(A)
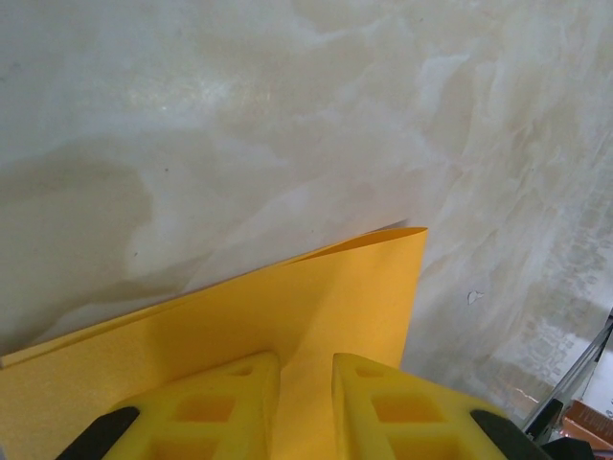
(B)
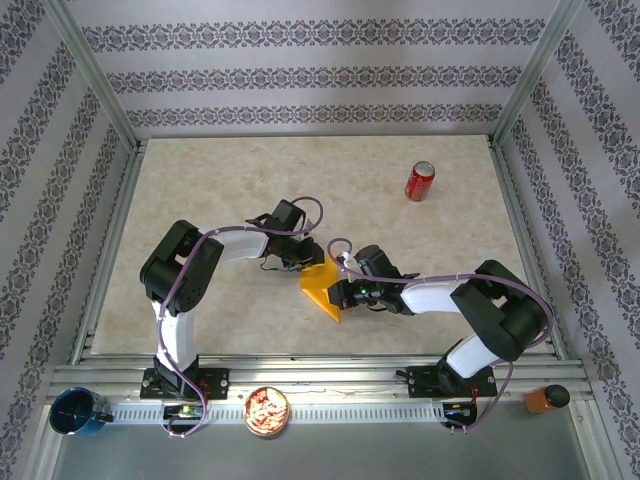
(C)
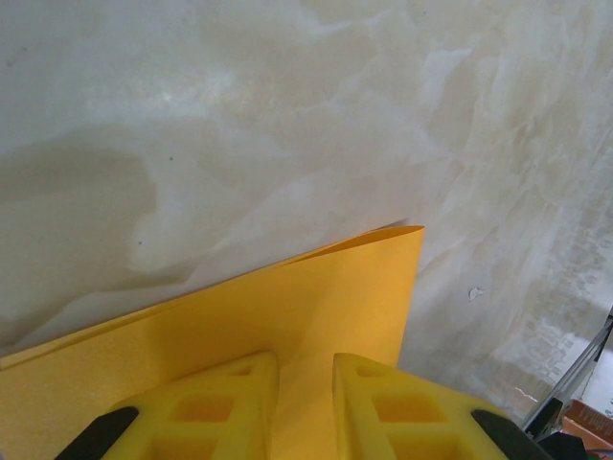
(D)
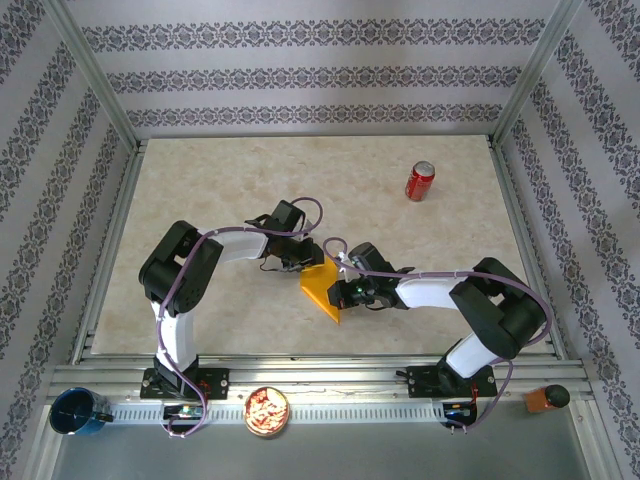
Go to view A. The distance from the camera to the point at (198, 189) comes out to 6.6 centimeters.
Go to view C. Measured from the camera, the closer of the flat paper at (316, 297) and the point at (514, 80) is the flat paper at (316, 297).
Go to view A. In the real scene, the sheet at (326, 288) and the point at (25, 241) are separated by 6.3 centimeters, point to point.
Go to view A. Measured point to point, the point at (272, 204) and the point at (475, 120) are 7.7 centimeters apart.
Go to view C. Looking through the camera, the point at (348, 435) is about 7.1 centimeters away.
